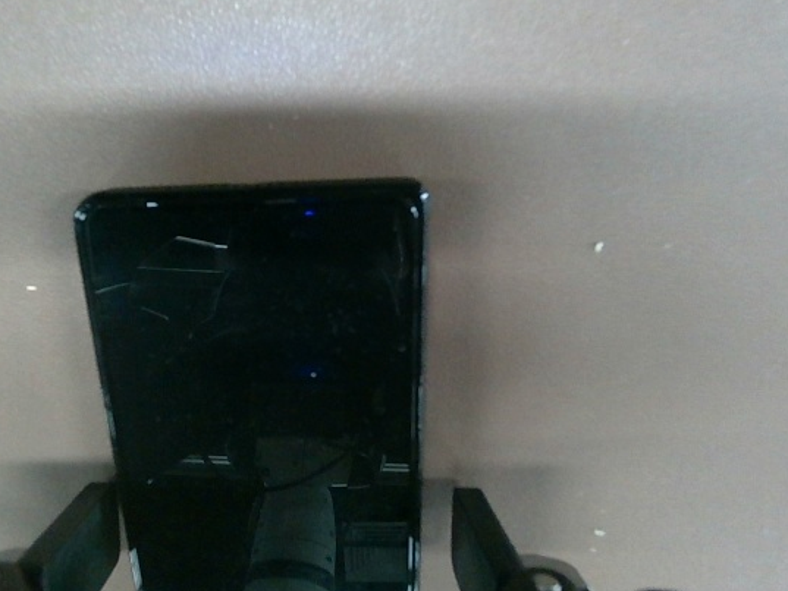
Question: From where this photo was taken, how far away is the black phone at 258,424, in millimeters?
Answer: 124 mm

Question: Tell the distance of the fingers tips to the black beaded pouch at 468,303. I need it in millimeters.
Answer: I don't see the black beaded pouch anywhere in the frame.

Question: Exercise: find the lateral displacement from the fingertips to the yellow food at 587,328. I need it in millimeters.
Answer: I can't answer that: there isn't a yellow food in the photo.

